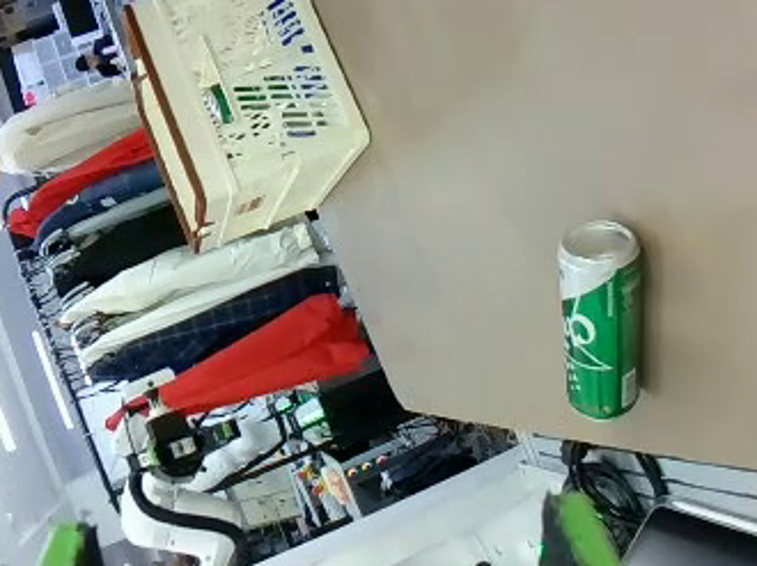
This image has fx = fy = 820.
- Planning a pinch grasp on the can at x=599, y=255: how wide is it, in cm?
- 5.1 cm
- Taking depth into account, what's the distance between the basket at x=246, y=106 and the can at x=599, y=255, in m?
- 0.484 m
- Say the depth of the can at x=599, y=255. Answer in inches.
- 20.4 in
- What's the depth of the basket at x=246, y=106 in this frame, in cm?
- 88.0 cm
